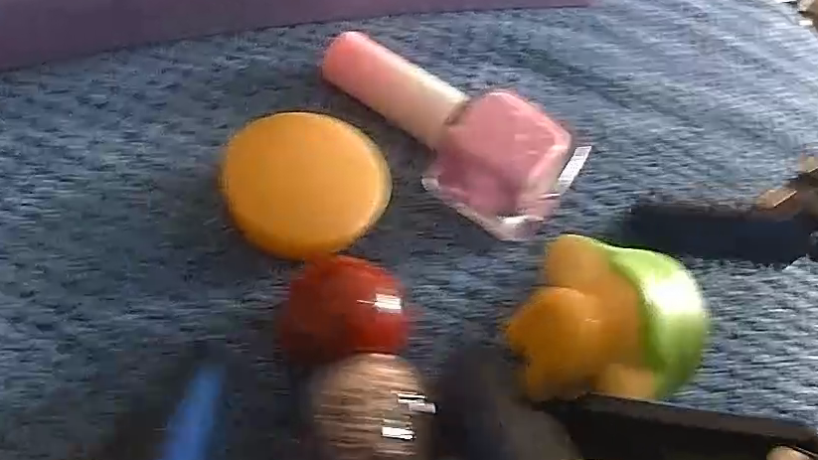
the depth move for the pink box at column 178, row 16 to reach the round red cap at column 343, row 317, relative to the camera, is closer
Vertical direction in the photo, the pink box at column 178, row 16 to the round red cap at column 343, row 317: down.
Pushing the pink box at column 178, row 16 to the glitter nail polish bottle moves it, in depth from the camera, closer
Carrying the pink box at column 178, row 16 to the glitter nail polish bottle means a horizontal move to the right in the frame.
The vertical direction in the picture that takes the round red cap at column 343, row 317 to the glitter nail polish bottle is down.
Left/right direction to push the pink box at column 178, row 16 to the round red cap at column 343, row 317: right.
